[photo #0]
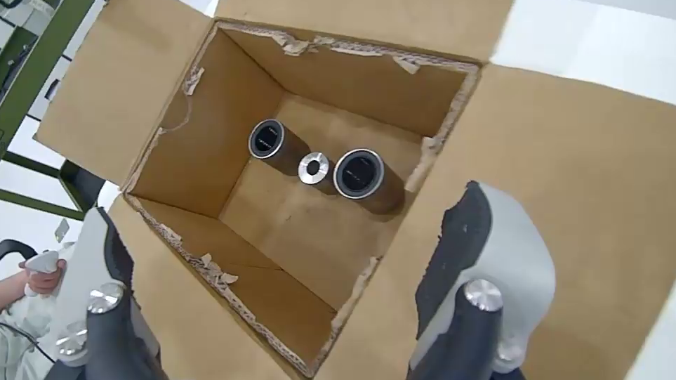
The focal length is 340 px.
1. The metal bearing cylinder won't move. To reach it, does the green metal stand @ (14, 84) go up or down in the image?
down
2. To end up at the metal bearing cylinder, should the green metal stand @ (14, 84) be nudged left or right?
right
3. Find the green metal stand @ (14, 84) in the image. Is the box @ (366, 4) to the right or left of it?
right
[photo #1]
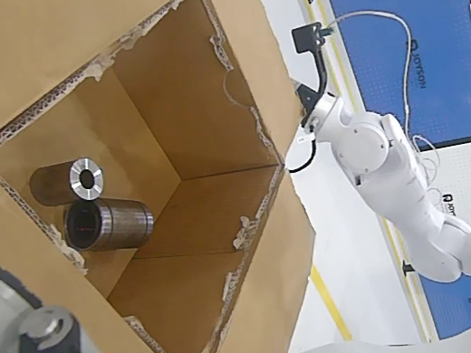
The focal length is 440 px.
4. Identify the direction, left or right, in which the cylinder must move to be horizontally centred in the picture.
right
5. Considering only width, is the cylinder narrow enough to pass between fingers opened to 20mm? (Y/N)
N
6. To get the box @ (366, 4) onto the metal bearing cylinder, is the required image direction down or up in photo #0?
down
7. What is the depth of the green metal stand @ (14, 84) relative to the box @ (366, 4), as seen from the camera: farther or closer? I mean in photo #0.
farther
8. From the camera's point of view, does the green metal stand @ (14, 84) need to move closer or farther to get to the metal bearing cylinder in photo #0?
closer
